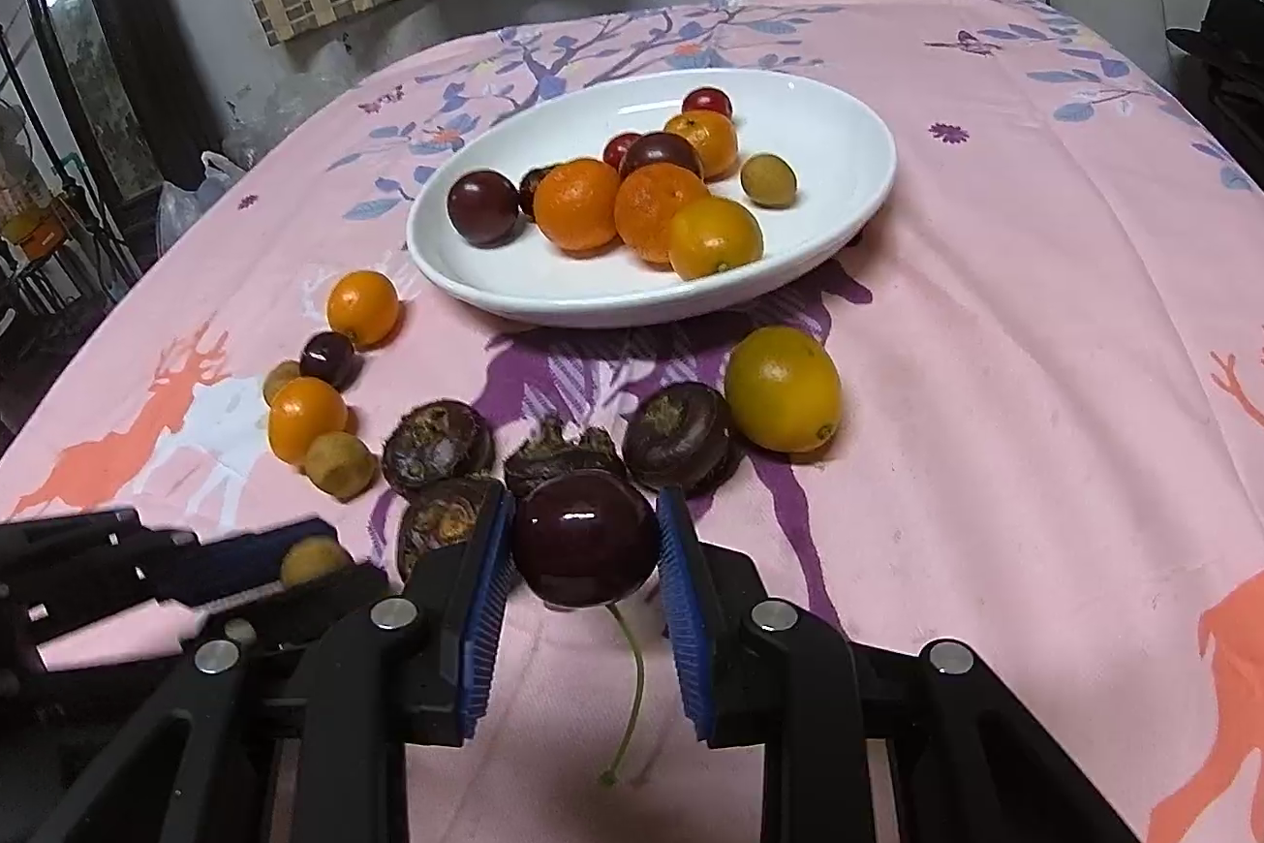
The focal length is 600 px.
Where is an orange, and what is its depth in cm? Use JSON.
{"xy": [573, 201], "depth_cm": 26.6}
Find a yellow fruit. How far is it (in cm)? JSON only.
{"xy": [778, 385], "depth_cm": 17.2}
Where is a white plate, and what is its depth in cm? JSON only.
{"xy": [837, 144], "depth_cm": 29.2}
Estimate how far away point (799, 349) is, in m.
0.175
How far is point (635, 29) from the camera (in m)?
0.557
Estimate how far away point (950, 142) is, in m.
0.293
